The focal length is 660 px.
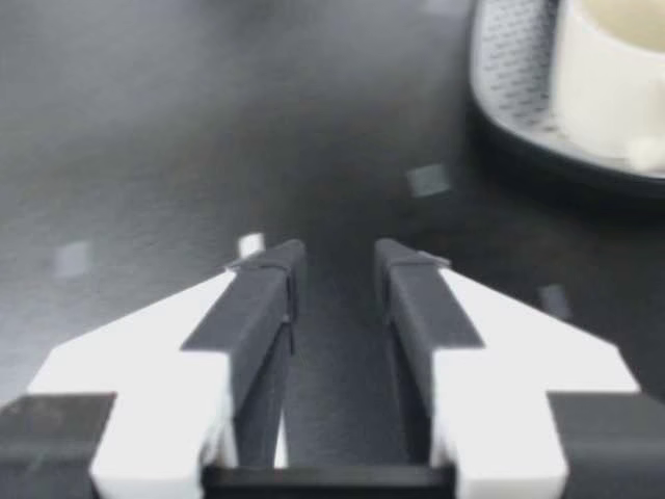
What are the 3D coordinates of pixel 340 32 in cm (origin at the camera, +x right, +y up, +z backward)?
(0.7, 15.1, -44.2)

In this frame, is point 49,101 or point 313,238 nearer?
point 313,238

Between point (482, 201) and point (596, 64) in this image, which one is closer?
point (596, 64)

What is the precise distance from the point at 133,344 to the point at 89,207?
14.17 inches

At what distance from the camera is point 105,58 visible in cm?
46.2

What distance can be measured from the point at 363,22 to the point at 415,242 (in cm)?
16.9

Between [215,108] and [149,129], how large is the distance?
0.045 m

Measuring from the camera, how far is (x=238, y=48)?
449mm

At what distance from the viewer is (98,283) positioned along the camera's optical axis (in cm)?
38.2

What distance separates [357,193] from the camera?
15.27 inches

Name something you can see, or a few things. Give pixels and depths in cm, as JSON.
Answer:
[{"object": "cup", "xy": [614, 82], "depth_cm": 28.4}]

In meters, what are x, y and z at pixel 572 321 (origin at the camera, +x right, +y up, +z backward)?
(0.124, -0.032, -0.338)

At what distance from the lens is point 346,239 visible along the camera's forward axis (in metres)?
0.376

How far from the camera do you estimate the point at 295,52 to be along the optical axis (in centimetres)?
44.1

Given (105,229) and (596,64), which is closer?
(596,64)

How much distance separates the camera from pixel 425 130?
400mm

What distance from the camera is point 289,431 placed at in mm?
332

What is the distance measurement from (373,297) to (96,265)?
6.46 inches
